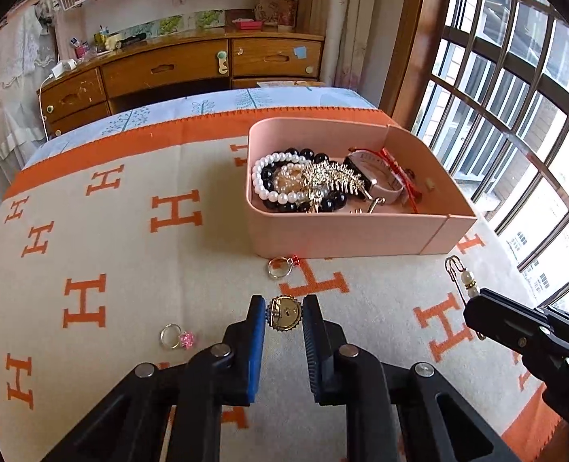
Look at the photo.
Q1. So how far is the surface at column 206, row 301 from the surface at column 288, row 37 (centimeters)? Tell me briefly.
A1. Somewhere around 92.5 centimeters.

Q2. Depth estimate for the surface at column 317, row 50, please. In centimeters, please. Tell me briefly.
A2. 75.1 centimeters from the camera.

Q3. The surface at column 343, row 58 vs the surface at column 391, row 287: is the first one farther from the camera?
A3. yes

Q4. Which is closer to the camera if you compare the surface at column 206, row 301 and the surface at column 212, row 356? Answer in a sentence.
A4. The nearer one is the surface at column 212, row 356.

